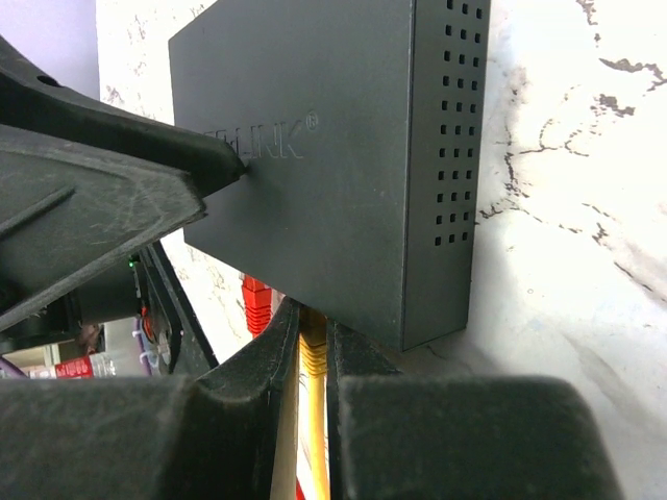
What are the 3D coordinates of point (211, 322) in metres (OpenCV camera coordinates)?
(-0.085, 0.048, 0.278)

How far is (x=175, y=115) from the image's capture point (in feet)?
0.641

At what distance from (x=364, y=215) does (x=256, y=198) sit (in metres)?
0.056

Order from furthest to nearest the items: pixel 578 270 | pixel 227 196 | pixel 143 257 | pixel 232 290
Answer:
pixel 143 257 > pixel 232 290 > pixel 227 196 > pixel 578 270

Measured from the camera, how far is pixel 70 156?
0.109 m

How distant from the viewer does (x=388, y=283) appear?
93 millimetres

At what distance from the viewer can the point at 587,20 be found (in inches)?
3.01

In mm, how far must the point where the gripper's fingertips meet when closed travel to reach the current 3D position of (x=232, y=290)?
105

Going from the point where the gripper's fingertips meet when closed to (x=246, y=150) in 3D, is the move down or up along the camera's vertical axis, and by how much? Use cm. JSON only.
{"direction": "up", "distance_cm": 5.5}

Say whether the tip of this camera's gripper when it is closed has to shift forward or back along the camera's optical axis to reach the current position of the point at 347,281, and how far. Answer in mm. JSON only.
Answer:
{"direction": "back", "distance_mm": 44}

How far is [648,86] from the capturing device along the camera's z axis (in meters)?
0.071

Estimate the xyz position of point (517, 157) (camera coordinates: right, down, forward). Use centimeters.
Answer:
(4.1, -2.1, 9.1)

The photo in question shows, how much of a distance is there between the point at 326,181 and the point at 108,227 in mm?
66

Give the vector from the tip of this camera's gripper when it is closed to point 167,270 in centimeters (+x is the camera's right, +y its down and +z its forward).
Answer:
(-14.8, -0.3, 22.4)

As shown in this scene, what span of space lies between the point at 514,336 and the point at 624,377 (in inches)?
0.92

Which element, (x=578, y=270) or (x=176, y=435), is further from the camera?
(x=578, y=270)

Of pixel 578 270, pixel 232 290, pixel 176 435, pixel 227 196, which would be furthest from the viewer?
pixel 232 290

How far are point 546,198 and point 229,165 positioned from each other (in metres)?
0.100

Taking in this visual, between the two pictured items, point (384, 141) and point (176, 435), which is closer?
point (176, 435)

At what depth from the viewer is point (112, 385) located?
0.112 ft

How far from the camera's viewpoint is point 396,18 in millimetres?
80

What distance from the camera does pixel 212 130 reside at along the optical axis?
0.162 meters

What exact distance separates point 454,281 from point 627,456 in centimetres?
4.9

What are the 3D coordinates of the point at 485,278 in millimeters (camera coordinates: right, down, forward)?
(37, 7, 102)

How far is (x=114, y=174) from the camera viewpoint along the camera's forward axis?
11.2cm

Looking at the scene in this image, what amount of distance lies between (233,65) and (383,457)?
138 mm

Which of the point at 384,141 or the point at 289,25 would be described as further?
the point at 289,25
